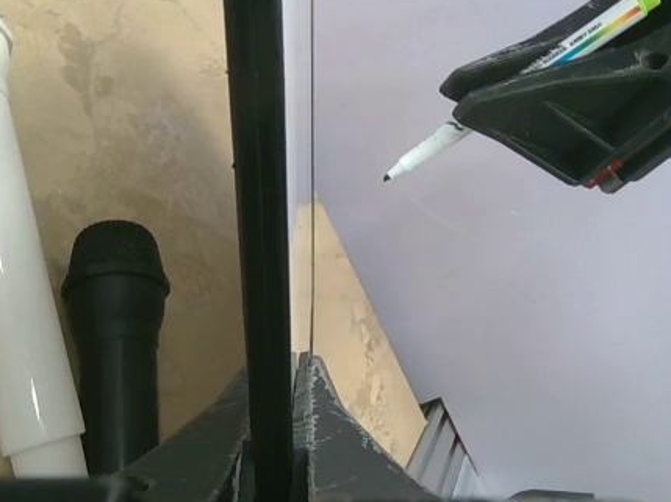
(1) Find the depth of pixel (x=266, y=304). Roughly is fine. Tell me briefly.
Solution: The distance from the camera to pixel (x=266, y=304) is 3 inches.
(2) What's the distance between pixel (x=358, y=286) and pixel (x=490, y=16)? Roughly is fine. Tell me briefly.
Solution: The direct distance between pixel (x=358, y=286) and pixel (x=490, y=16) works out to 12 inches.
(3) Work out how far pixel (x=358, y=286) is from the camera's viewpoint. Roughly is fine. Tell me briefly.
Solution: Pixel (x=358, y=286) sits 26 inches from the camera.
(4) How far back from the lens is pixel (x=11, y=272)? Roughly is fine. Tell me briefly.
Solution: Pixel (x=11, y=272) appears at a camera distance of 9 inches.
(5) depth from camera for pixel (x=382, y=249)
Roughly is fine. Tell me briefly.
Solution: Relative to the camera, pixel (x=382, y=249) sits at a depth of 27 inches.
(6) please estimate depth for pixel (x=382, y=68)
Roughly is fine. Tell me briefly.
Solution: The z-distance from the camera to pixel (x=382, y=68) is 26 inches.
(7) Along the viewing direction, how far away is pixel (x=490, y=16)? Roughly is fine. Tell me briefly.
Solution: In this image, the depth of pixel (x=490, y=16) is roughly 24 inches.
(8) Along the viewing direction, how far away is pixel (x=416, y=225)? Roughly is fine. Tell me briefly.
Solution: The distance from the camera to pixel (x=416, y=225) is 27 inches.
